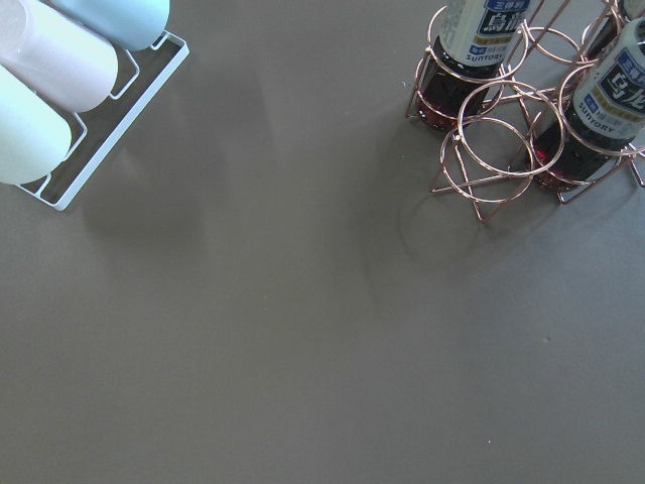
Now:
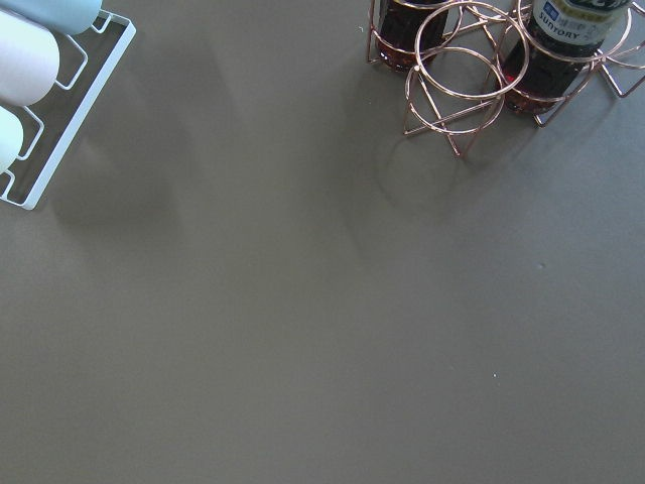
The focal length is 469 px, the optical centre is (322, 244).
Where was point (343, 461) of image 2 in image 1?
out of view
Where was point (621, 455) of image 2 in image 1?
out of view
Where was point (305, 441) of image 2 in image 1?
out of view
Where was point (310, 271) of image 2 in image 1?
[327, 311]
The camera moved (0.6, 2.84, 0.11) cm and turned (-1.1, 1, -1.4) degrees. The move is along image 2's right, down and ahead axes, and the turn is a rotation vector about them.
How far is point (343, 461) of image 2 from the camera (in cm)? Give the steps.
In image 1: out of view, so can't triangulate
Depth ≈ 39.4 cm
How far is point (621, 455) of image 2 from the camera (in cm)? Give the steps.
In image 1: out of view, so can't triangulate
Depth ≈ 38.6 cm
